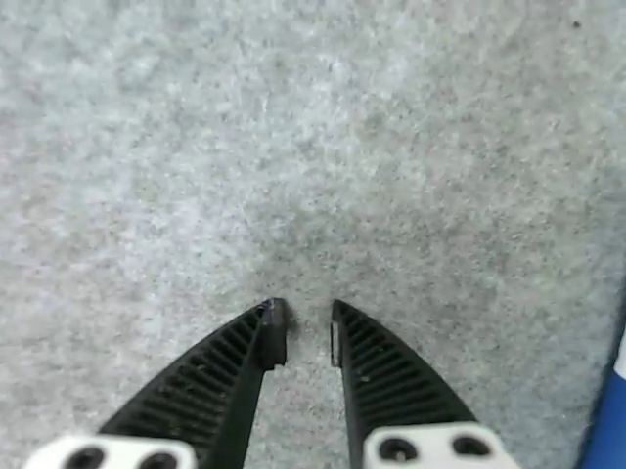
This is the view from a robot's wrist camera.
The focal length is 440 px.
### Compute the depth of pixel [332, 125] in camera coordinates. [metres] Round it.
0.11

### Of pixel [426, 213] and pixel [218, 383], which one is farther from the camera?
pixel [426, 213]

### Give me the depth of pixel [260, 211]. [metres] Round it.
0.11

